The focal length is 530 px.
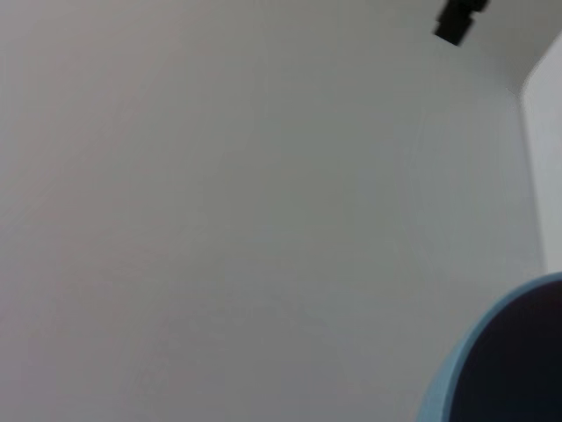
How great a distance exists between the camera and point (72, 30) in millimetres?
555

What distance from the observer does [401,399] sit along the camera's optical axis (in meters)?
0.422

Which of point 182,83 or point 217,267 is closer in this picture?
point 217,267

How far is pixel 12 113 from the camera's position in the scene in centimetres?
47.6

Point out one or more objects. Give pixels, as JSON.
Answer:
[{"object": "blue bowl", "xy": [492, 352]}]

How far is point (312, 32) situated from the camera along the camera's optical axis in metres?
0.658

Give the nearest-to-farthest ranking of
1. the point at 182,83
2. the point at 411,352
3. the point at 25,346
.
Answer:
the point at 25,346, the point at 411,352, the point at 182,83

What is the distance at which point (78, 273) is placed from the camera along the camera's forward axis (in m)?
0.409

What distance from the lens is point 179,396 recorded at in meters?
0.381

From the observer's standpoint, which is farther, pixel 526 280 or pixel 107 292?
pixel 526 280

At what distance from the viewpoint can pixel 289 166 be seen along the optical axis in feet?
1.732

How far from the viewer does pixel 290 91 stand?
58.8cm

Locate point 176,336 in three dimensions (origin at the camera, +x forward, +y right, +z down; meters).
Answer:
(0.403, -0.074, 0.092)

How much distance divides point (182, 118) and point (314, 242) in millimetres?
179

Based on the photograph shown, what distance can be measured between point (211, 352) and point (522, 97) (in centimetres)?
51.7

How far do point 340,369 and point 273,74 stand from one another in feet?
1.090

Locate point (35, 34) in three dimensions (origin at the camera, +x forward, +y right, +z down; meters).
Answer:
(0.532, -0.236, -0.176)

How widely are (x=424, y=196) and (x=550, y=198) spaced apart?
0.127 metres
